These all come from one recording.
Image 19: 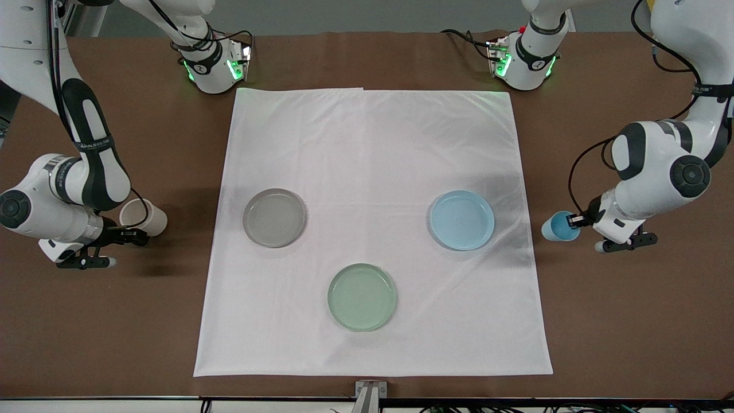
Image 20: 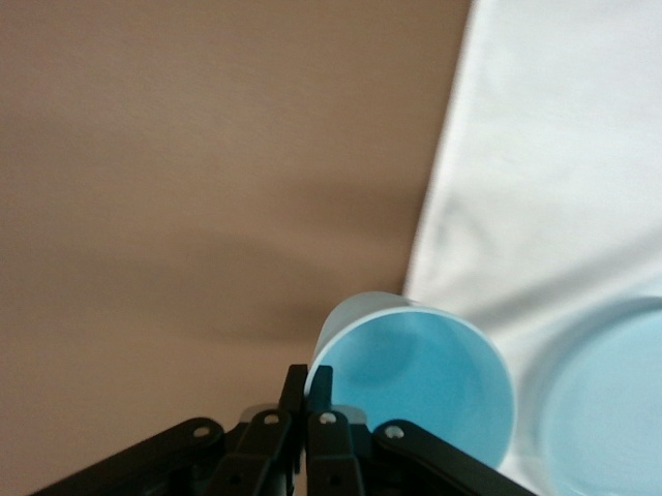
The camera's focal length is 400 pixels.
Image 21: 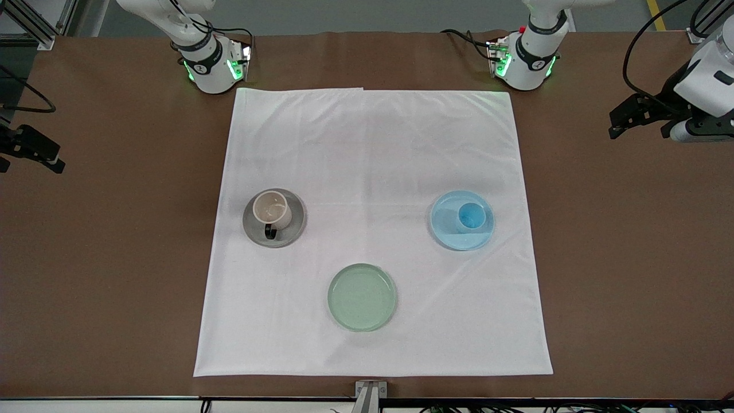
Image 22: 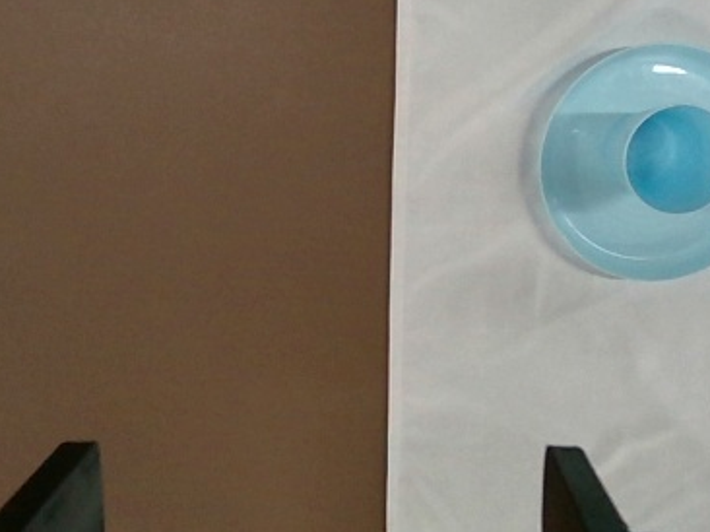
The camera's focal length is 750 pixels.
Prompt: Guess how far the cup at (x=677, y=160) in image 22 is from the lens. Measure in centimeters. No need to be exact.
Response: 57 cm

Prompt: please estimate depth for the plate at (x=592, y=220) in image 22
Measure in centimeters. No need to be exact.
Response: 59 cm

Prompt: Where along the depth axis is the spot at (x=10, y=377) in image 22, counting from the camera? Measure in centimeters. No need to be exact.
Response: 65 cm

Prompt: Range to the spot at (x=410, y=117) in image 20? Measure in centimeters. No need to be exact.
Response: 25 cm

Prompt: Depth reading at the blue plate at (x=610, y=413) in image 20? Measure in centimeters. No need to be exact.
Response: 29 cm

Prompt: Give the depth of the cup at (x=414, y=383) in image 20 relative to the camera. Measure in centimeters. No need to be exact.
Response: 21 cm

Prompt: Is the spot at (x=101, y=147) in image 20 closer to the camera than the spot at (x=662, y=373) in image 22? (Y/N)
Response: Y

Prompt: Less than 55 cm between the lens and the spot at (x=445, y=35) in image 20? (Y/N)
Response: Y

